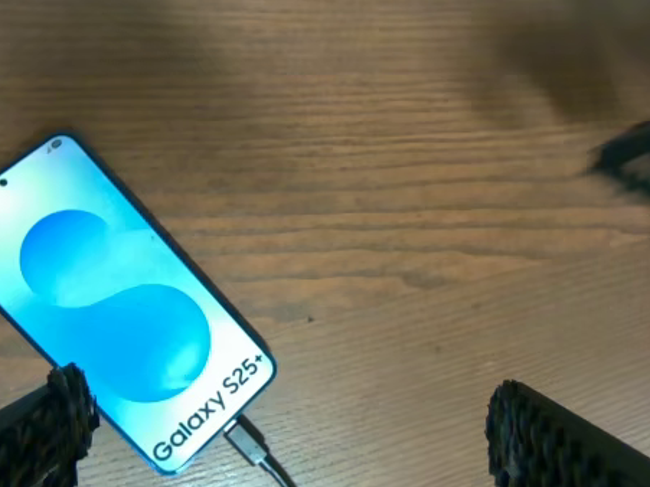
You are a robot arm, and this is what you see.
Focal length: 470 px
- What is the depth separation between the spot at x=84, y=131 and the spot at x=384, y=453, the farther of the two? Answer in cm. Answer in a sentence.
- Depth difference is 4.5 cm.
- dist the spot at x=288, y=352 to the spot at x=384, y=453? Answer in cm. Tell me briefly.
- Roughly 8.1 cm.
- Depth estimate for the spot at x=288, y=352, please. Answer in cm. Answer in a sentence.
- The depth is 25.0 cm.
